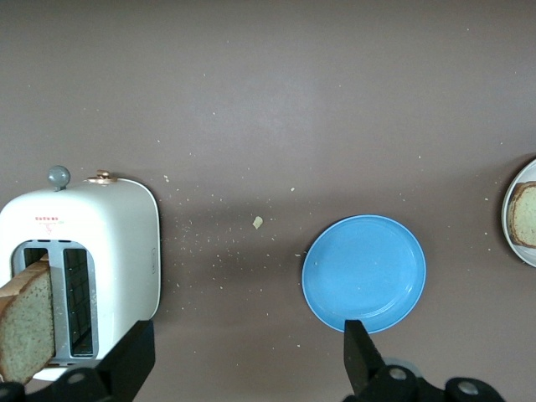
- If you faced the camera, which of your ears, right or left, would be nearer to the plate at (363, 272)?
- Left.
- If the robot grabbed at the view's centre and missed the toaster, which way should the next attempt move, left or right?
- Left.
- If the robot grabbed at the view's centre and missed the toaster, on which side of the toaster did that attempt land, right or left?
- Right.
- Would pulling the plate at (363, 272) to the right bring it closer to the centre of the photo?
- No.
